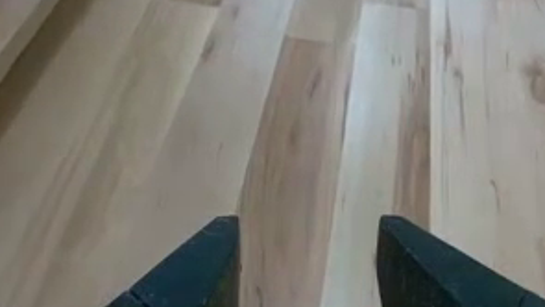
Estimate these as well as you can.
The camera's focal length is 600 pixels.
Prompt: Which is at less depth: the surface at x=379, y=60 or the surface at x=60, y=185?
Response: The surface at x=60, y=185, I think.

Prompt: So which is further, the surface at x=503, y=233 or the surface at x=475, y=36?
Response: That's the surface at x=475, y=36.

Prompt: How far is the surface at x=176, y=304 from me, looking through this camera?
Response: Close to 7.1 cm.

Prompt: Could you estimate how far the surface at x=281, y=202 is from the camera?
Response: 27.6 cm.

